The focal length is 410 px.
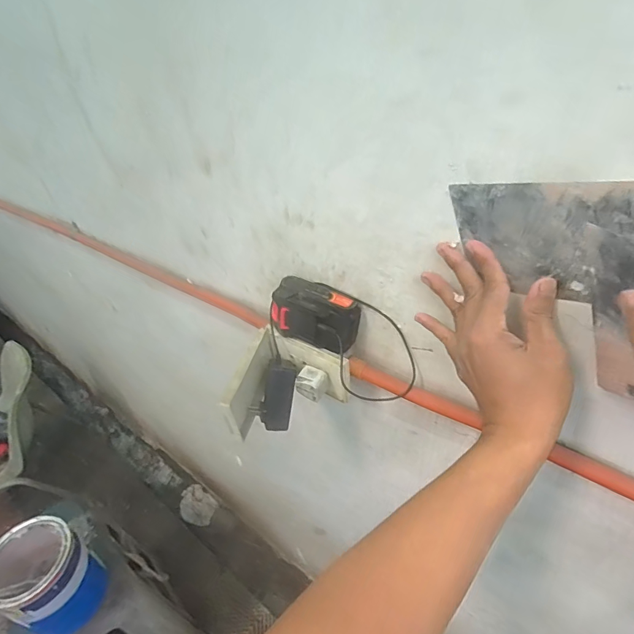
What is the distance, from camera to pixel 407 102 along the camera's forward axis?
34.2 centimetres

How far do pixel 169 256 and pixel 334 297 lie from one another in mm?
422

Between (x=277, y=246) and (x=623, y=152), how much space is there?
382 millimetres

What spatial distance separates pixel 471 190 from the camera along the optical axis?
35.1 cm

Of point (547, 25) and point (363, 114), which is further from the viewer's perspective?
point (363, 114)

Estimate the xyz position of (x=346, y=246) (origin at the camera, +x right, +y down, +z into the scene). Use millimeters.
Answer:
(33, -81, 471)

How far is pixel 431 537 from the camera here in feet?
0.995

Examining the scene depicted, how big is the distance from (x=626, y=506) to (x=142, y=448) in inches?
88.10

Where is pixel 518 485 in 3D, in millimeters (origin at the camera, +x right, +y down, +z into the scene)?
(155, 130, 315)

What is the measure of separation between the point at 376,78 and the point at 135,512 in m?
1.914

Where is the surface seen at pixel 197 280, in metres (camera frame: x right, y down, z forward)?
(-0.221, -0.068, 0.760)

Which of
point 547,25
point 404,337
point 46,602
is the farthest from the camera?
point 46,602

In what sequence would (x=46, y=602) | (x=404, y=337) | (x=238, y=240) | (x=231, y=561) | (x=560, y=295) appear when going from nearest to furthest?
(x=560, y=295)
(x=404, y=337)
(x=238, y=240)
(x=46, y=602)
(x=231, y=561)

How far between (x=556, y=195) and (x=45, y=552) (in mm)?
1173

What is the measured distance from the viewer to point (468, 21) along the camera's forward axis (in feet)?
0.941

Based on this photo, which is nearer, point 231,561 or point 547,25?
point 547,25

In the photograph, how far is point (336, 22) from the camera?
339mm

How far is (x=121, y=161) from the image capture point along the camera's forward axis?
0.707 meters

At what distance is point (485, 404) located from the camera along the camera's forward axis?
34.4 centimetres

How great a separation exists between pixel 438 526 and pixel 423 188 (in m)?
0.282

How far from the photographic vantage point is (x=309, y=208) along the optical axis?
0.480 m

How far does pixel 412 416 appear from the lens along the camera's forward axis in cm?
57.4

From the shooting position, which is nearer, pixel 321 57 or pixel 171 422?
pixel 321 57
